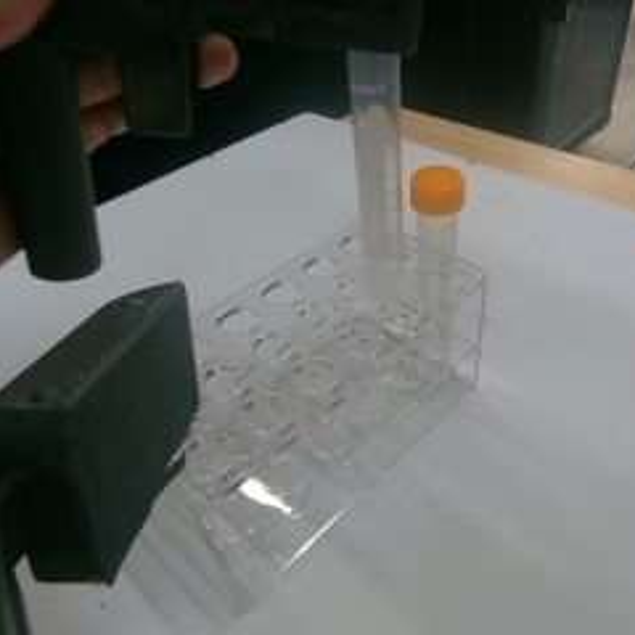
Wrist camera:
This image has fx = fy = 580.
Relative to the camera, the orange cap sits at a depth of 21.7 centimeters.
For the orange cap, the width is 2.0 centimeters.
